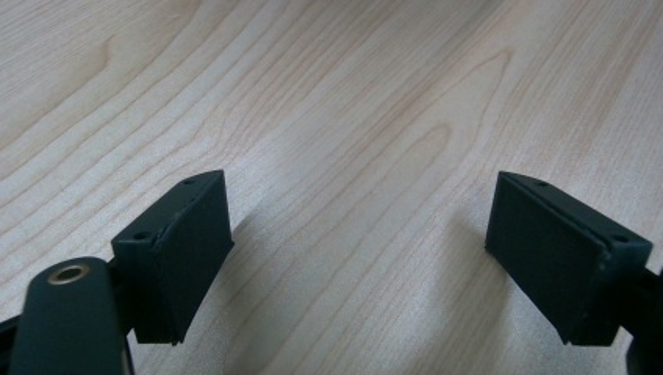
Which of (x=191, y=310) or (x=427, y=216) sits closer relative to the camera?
(x=191, y=310)

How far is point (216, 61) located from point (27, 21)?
0.09 meters

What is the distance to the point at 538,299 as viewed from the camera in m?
0.08

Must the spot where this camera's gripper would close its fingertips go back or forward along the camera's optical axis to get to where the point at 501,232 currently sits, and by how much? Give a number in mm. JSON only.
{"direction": "back", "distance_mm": 26}

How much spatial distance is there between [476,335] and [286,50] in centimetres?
12.0

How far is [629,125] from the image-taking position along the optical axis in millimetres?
121

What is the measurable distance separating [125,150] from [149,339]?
76 millimetres

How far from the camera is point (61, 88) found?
129 millimetres

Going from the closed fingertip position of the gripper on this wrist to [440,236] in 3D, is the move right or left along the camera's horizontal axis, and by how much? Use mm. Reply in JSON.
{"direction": "right", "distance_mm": 23}

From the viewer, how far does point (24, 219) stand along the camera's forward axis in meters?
0.11

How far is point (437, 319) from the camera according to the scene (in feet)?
0.30

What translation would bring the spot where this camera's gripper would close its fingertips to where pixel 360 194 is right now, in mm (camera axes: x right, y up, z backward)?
(0, 5, 5)

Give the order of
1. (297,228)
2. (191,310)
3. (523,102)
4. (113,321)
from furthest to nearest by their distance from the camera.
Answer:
(523,102) → (297,228) → (191,310) → (113,321)

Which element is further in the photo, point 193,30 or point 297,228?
point 193,30

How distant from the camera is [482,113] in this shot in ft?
0.40

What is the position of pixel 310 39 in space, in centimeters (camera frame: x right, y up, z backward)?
(-0.9, 6.1, -14.0)

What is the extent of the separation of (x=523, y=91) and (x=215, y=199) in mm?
117

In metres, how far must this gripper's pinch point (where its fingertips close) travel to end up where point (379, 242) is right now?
0.02

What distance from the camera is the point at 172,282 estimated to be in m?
0.06

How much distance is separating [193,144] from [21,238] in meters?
0.06

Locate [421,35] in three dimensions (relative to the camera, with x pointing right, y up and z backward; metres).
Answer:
(0.037, 0.064, -0.141)

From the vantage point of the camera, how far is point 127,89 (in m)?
0.13

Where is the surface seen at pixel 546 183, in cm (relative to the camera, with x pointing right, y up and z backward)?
(5.2, 0.1, -8.1)

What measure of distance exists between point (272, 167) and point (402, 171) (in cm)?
4.3

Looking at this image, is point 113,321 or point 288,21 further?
point 288,21

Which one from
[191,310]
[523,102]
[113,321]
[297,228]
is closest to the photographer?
[113,321]

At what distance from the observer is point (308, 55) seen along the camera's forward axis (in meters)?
0.14
